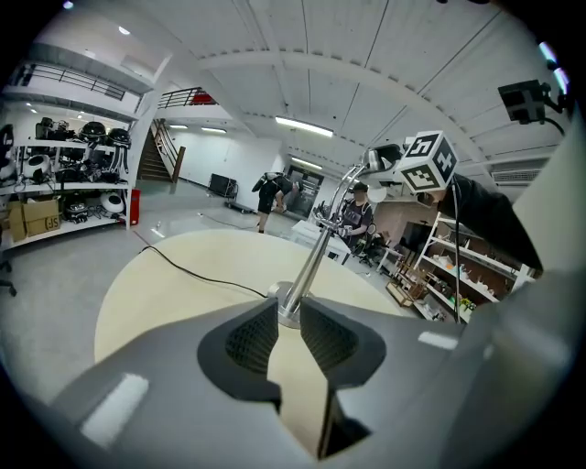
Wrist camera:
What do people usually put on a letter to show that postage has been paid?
A postage stamp
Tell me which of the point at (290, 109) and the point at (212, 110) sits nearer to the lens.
The point at (290, 109) is the nearer one.
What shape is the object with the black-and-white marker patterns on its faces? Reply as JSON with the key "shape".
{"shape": "cube"}
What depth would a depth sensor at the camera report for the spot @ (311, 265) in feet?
Roughly 1.0 ft.
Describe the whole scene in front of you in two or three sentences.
My gripper is at a pale tabletop with a shiny metal stand on it, inside a large workshop-like room with a white ceiling and strip lights. Shelves loaded with equipment stand on the left, and more shelving is on the right. A couple of people are in the background, and a dark-sleeved arm reaches in from the right near a patterned marker block.
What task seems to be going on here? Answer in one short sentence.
Someone seems to be handling or adjusting the metal stand on the table using hand-held grippers.
